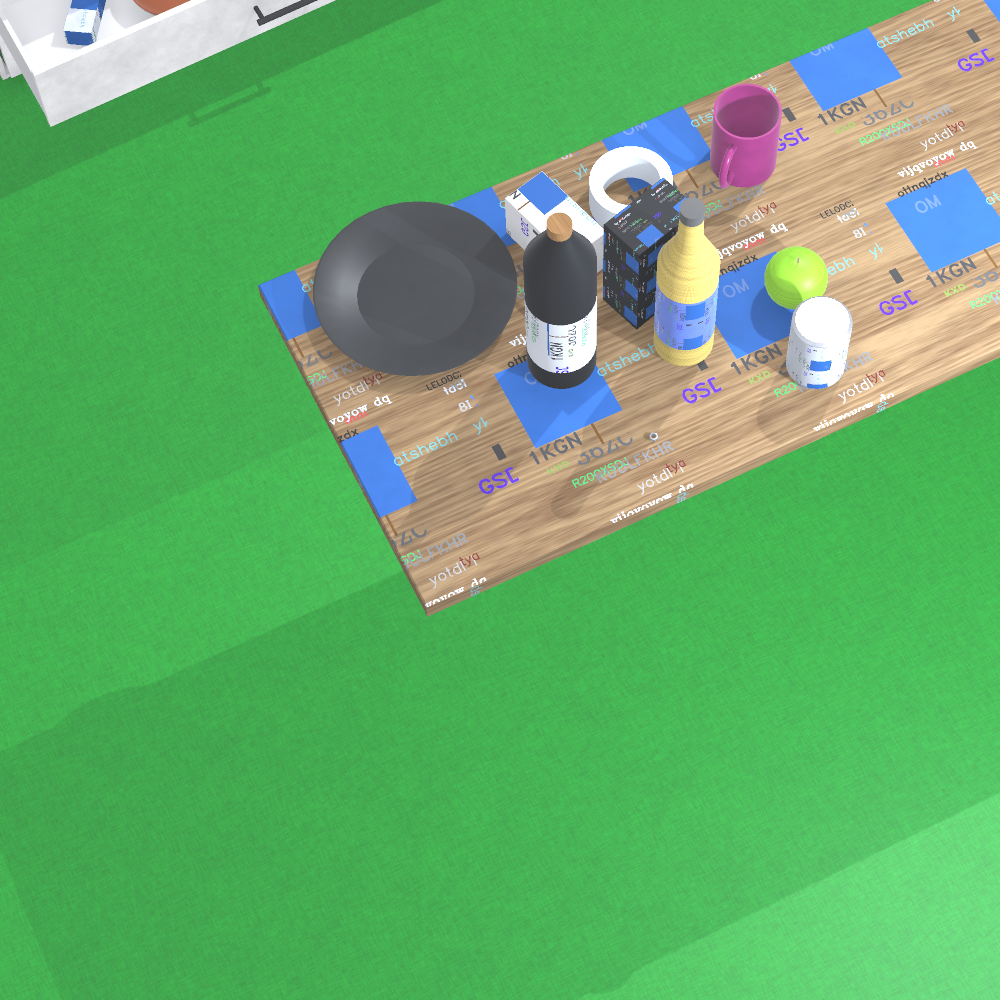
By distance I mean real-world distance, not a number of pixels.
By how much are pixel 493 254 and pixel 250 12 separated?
3.258 ft

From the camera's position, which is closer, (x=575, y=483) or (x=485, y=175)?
(x=575, y=483)

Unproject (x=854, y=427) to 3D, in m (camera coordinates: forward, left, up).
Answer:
(3.892, -0.550, 0.113)

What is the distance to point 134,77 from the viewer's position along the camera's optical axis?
4007 mm

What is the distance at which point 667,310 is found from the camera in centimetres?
306.4

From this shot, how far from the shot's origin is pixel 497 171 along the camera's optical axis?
162.57 inches

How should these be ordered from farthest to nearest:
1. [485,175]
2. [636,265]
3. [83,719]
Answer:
[485,175] → [83,719] → [636,265]

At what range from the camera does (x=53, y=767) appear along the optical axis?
12.058ft

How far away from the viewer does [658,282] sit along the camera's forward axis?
303.9 cm

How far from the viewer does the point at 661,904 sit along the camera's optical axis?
11.656ft

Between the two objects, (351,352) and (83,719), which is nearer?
(351,352)

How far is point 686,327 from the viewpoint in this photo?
10.113ft

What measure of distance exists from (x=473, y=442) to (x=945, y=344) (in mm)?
611

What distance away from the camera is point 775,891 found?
355.6 centimetres

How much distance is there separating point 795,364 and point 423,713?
896mm

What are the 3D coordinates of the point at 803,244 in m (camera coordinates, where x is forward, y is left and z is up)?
(3.244, -0.393, 0.331)

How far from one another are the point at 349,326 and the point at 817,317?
0.595 m
